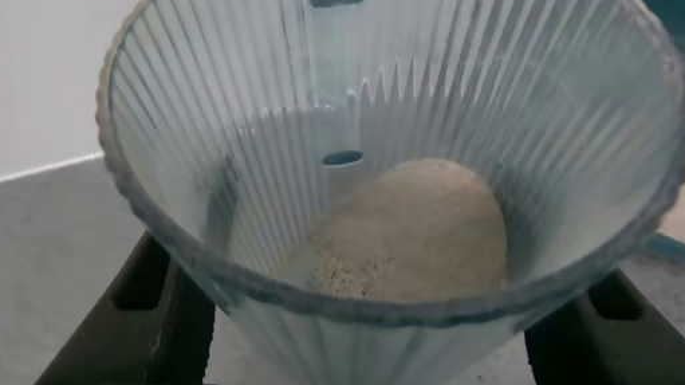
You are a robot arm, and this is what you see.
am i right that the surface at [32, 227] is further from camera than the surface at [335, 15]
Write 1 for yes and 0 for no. 1
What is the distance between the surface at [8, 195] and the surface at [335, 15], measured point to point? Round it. Straight line: 17 inches.
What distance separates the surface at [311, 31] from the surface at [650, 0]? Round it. It comes to 12 inches.
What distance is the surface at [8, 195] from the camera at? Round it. Maybe 16 inches.
